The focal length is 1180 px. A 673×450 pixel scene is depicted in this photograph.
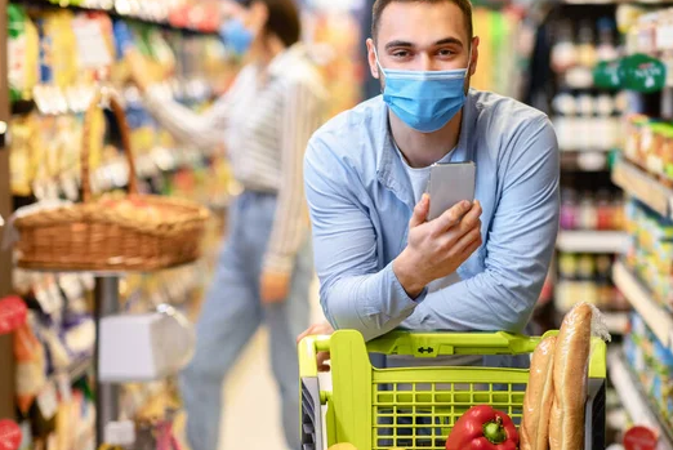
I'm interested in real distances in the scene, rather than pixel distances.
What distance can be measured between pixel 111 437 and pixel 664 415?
191 centimetres

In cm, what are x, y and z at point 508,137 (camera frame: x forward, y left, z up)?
(231, -34, 17)

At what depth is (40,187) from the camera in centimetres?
413

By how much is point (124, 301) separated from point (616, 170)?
2415mm

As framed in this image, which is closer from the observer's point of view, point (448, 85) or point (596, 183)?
point (448, 85)

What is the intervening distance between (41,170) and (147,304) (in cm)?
216

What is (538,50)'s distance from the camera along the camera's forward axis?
6953 millimetres

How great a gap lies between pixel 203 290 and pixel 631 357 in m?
3.69

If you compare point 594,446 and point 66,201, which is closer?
point 594,446

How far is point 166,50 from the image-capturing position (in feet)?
21.2

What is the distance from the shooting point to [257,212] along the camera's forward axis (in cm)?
482

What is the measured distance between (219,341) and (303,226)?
0.57 meters

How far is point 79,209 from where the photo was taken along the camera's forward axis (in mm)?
3472

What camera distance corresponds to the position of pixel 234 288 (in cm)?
482

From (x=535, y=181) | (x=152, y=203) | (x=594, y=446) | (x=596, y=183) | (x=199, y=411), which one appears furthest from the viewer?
(x=596, y=183)

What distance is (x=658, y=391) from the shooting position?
4224 mm

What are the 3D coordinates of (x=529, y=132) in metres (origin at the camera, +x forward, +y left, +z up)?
(2.32, -0.38, 0.18)

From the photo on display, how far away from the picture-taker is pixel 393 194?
2358mm

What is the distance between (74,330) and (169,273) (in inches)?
90.1

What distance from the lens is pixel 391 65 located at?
7.48 feet

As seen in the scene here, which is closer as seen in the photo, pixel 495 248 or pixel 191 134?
pixel 495 248

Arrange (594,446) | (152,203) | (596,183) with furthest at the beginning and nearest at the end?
1. (596,183)
2. (152,203)
3. (594,446)

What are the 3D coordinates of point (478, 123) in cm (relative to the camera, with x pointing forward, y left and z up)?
(237, -29, 21)
